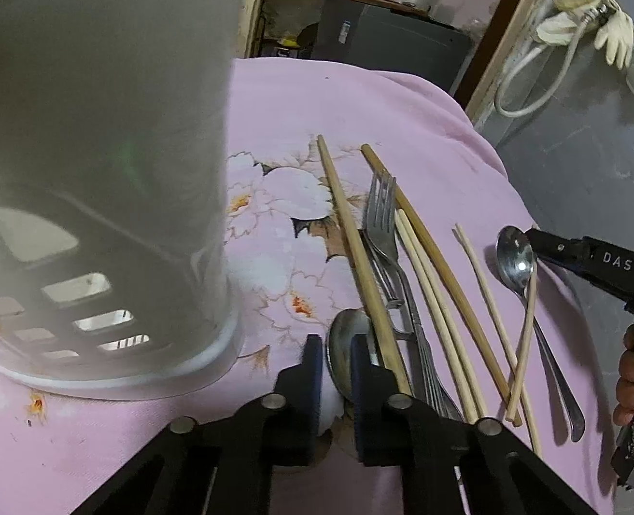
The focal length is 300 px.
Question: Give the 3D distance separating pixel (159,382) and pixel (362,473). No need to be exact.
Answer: 9 cm.

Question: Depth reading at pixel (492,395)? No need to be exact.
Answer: 13 cm.

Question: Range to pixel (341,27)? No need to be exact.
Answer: 90 cm.

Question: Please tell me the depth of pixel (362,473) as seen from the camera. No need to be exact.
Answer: 10 cm.

